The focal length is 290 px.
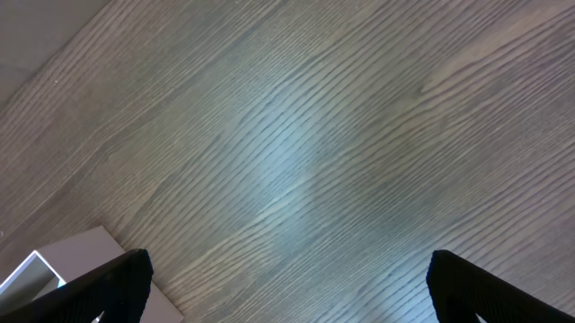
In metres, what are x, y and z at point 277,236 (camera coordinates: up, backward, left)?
(-0.106, -0.405, 0.011)

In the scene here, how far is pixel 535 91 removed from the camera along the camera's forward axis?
13.93 inches

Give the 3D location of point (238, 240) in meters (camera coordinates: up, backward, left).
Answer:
(-0.114, -0.412, 0.066)

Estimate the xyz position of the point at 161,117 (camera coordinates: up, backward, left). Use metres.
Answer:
(0.062, -0.419, 0.178)

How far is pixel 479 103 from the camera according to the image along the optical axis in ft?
1.190

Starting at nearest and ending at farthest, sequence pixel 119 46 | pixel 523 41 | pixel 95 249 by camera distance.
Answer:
pixel 523 41 → pixel 95 249 → pixel 119 46

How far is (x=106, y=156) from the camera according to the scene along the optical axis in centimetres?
43.3

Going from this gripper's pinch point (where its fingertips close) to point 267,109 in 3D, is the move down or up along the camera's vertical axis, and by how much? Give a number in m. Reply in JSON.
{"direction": "up", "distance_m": 0.105}

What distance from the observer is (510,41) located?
0.355 m

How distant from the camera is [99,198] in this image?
0.438 meters

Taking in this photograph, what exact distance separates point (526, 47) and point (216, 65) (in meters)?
0.395

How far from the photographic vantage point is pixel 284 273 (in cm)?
40.6

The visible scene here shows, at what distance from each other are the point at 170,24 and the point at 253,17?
12.2cm

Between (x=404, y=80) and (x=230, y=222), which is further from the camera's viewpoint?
(x=230, y=222)

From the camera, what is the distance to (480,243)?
370 mm

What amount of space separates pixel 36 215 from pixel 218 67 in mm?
372

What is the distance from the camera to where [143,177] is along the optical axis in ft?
1.401

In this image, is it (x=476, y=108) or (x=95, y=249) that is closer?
(x=476, y=108)

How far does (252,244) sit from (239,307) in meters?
0.095

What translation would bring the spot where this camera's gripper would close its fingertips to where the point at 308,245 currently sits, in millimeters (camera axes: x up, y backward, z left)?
(-82, -305, -33)

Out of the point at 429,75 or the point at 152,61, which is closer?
the point at 429,75

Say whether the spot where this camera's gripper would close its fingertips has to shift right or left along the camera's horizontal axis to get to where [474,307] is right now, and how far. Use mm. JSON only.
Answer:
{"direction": "right", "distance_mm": 48}

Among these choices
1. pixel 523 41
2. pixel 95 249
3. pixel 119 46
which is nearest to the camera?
pixel 523 41

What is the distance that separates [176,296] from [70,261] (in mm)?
148

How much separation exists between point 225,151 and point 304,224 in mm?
150

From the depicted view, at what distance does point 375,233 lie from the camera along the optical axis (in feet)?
1.269

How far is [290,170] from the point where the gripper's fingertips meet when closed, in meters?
0.304
